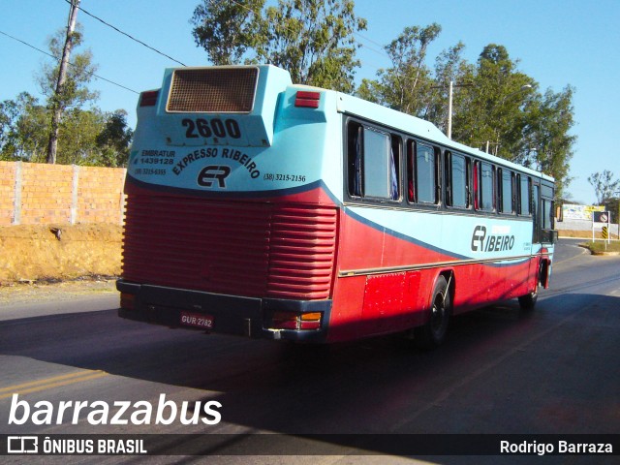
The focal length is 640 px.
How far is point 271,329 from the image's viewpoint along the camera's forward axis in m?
6.39

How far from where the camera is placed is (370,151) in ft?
24.1

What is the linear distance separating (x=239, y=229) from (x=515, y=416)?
3307mm

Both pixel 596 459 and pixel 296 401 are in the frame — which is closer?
pixel 596 459

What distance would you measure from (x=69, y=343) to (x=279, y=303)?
12.4 feet

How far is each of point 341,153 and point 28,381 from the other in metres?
4.01

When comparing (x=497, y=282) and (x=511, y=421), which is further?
(x=497, y=282)

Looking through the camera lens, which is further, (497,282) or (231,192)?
(497,282)

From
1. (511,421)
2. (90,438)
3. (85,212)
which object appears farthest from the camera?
(85,212)

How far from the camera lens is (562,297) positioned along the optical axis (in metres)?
17.3

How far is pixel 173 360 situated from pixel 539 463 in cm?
436

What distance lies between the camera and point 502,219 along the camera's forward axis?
12.4 metres

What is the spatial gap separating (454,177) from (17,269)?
12.8 metres

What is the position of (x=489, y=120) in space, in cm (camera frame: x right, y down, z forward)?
(1366, -851, 4884)

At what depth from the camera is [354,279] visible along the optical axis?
6.92 metres

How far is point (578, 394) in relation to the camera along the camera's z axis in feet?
23.6

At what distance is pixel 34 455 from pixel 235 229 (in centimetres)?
282

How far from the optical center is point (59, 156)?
164 ft

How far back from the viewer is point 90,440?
5.13 meters

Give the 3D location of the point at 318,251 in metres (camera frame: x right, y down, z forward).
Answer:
(0.08, 0.19, 6.37)

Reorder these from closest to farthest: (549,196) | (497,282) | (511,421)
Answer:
(511,421) < (497,282) < (549,196)

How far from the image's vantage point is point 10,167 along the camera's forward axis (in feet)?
59.6

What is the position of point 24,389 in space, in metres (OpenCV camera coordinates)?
(-2.81, 1.55, 6.32)
